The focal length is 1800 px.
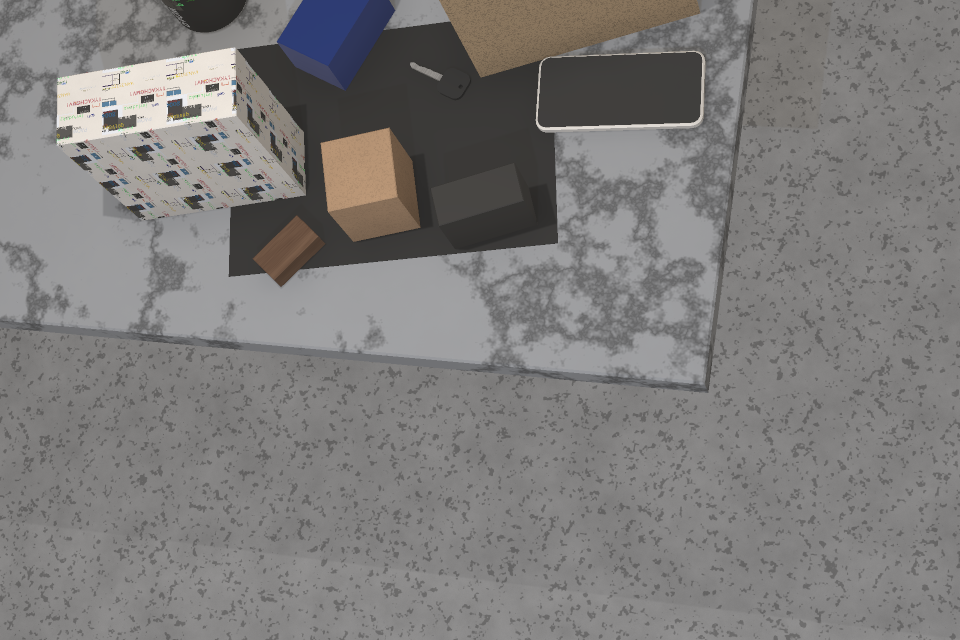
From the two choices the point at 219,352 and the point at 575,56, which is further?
the point at 219,352

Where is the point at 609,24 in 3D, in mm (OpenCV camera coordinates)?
(111, -254, 1552)

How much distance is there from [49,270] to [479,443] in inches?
29.22

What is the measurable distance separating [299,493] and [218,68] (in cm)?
91.9

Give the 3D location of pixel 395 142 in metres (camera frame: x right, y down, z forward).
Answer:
(-0.072, -0.151, 1.532)

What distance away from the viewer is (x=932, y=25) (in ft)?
7.439

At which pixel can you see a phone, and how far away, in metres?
(621,92), 1.551 metres

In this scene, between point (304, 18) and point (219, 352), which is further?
point (219, 352)

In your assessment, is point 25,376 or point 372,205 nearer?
point 372,205

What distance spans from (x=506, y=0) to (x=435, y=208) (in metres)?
0.181

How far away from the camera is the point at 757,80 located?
2.300 metres

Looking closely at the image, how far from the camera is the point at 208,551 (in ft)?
7.474

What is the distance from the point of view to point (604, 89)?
1.555m

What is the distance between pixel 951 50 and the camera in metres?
2.251

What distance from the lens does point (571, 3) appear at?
4.943 ft

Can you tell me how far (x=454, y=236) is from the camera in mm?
1525

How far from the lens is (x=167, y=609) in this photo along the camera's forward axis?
7.437ft

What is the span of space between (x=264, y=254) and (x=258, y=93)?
0.147 meters
